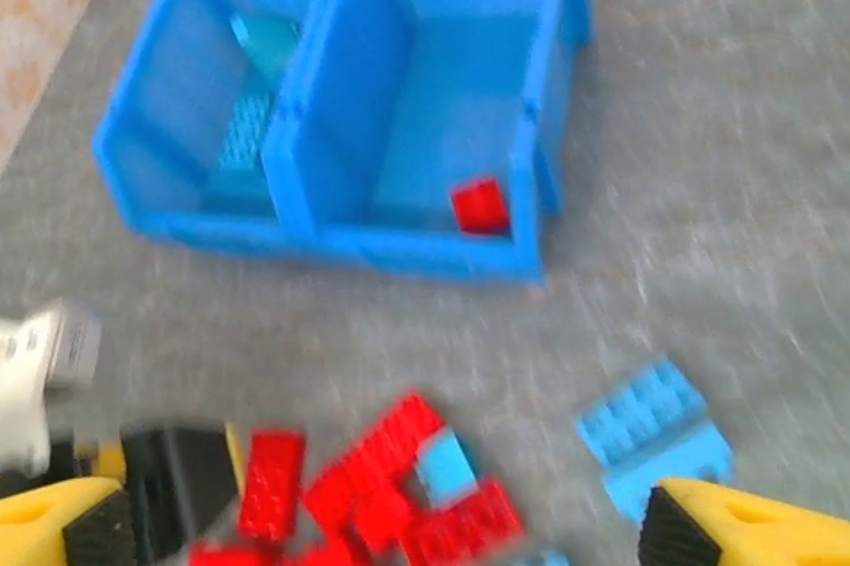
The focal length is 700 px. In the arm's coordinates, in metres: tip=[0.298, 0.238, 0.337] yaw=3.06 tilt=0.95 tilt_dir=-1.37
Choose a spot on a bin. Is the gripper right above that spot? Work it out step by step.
Bin: at (341, 239)
Where the gripper would land: (608, 560)
Offset right in the image ≈ -0.133 m
Offset up in the image ≈ 0.185 m
Image right, in the arm's axes = (cos(yaw), sin(yaw)) = (cos(3.06), sin(3.06)) = (-0.997, 0.082)
Image up, in the arm's axes = (-sin(yaw), cos(yaw)) = (-0.082, -0.997)
Move = offset right × image right + offset up × image up = -0.133 × (-0.997, 0.082) + 0.185 × (-0.082, -0.997) = (0.117, -0.195) m
Goal = tip + move = (0.298, 0.238) + (0.117, -0.195) = (0.415, 0.043) m
Length of the move = √(0.117² + (-0.195)²) = 0.227 m
Lined up (within 0.02 m)? 0.227 ≥ 0.02, so no
